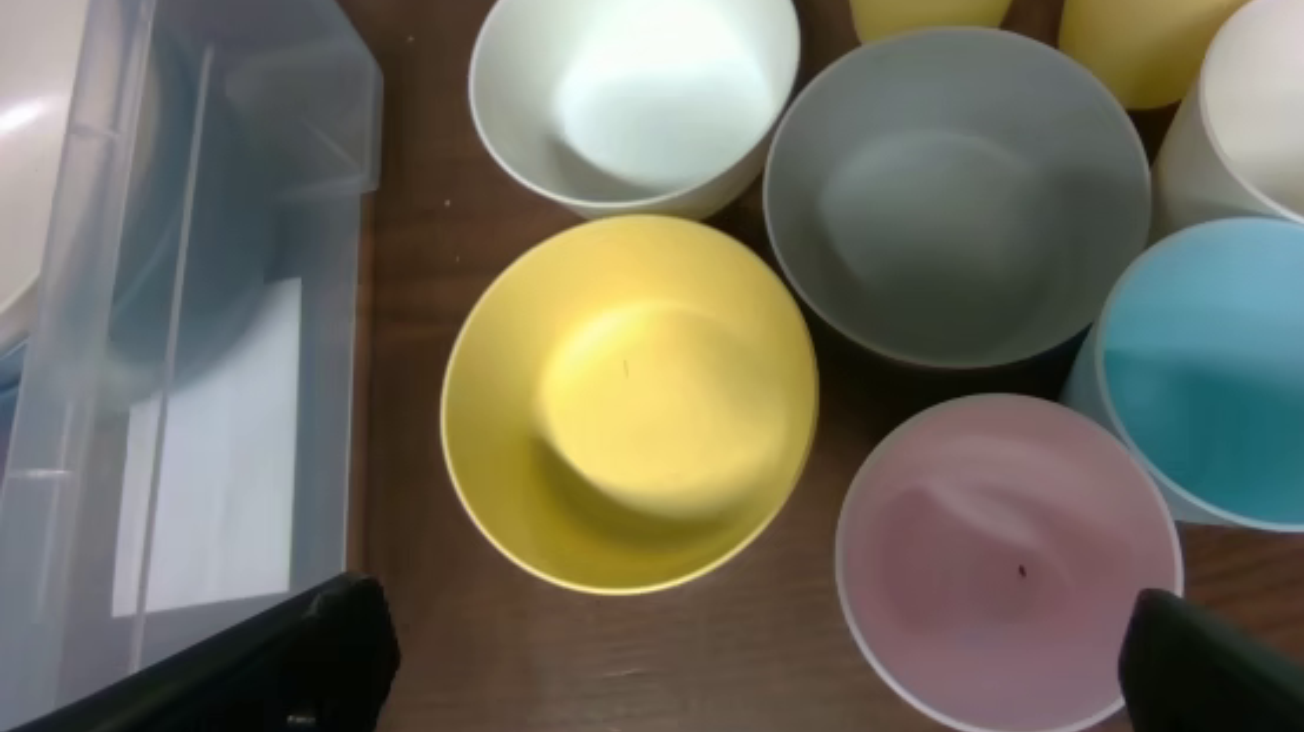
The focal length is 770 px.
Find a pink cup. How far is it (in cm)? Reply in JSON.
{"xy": [1006, 535], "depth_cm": 24.8}
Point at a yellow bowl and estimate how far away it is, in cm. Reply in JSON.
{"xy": [629, 396], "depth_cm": 27.9}
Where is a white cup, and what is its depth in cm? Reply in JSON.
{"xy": [636, 60], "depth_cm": 31.6}
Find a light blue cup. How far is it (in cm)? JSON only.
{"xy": [1262, 373], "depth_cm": 23.0}
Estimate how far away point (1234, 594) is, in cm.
23.8
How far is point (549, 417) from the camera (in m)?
0.278
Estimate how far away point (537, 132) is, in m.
0.297
